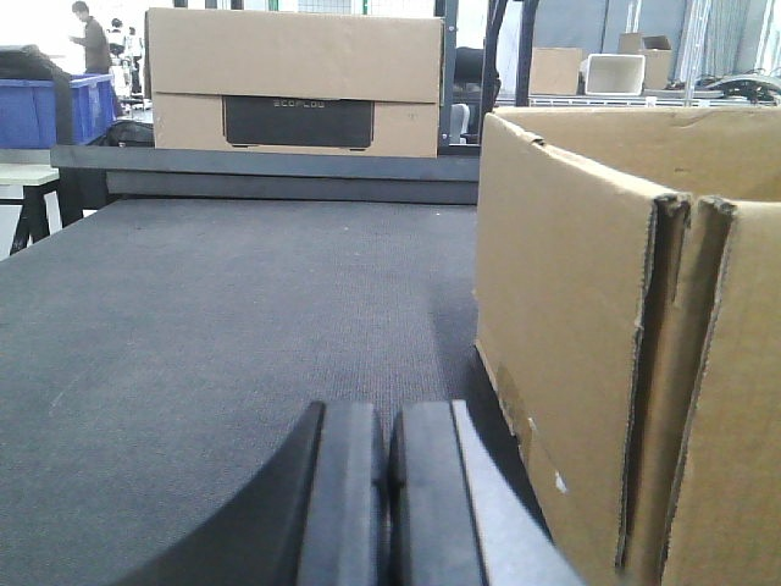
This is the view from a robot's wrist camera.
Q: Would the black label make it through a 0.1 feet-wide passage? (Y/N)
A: N
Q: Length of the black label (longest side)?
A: Roughly 0.8 feet.
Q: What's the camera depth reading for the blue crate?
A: Around 4.9 feet.
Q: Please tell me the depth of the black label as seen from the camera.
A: Roughly 3.3 feet from the viewpoint.
